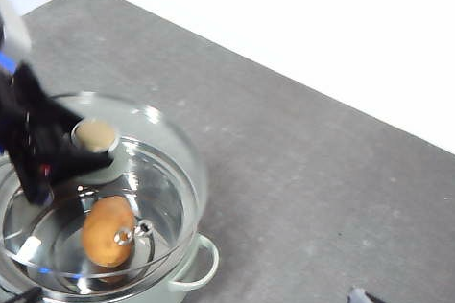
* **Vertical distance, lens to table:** 54 cm.
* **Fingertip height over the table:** 42 cm.
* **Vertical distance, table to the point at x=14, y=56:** 32 cm.
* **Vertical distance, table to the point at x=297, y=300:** 0 cm.
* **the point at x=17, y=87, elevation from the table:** 29 cm.
